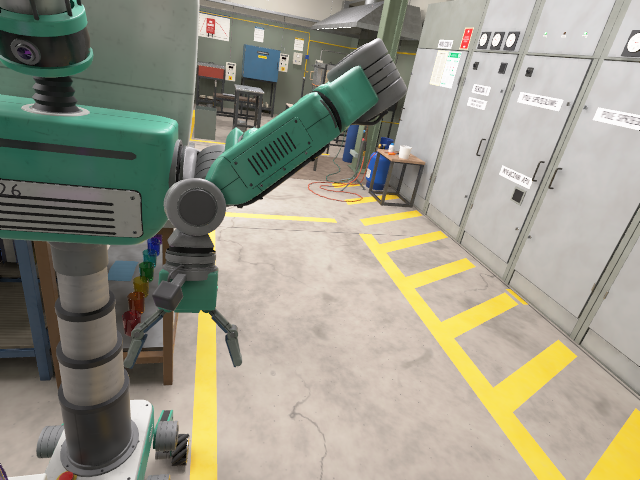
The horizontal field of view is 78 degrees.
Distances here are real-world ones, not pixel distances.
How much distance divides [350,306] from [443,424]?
976 millimetres

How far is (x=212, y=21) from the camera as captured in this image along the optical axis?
851.1cm

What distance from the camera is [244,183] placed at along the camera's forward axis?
0.511 m

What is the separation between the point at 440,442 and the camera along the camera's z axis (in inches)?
71.05

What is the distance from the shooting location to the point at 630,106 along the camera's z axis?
2.414 meters

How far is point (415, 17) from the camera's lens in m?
6.136

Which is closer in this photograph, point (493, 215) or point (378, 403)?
point (378, 403)

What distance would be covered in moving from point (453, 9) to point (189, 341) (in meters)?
4.307

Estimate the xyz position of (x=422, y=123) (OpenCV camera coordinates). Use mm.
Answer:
(1243, -1412, 4766)

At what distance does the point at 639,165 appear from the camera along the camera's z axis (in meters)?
2.349

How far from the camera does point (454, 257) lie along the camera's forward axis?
12.134 ft

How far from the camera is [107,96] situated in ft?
2.665

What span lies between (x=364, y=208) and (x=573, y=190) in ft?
7.125

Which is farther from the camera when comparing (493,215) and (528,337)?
(493,215)

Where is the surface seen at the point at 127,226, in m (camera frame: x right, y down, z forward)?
(-0.368, -0.026, 0.751)

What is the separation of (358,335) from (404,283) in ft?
2.753

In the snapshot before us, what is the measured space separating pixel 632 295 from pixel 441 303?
1129 mm

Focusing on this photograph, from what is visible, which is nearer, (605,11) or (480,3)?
(605,11)

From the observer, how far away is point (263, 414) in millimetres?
1785

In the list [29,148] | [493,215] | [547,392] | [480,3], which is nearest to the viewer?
[29,148]

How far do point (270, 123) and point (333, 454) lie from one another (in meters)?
1.565

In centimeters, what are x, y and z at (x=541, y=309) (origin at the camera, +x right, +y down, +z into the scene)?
(169.4, 53.1, 300.6)

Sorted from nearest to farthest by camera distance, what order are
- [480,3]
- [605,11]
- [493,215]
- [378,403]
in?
[378,403], [605,11], [493,215], [480,3]
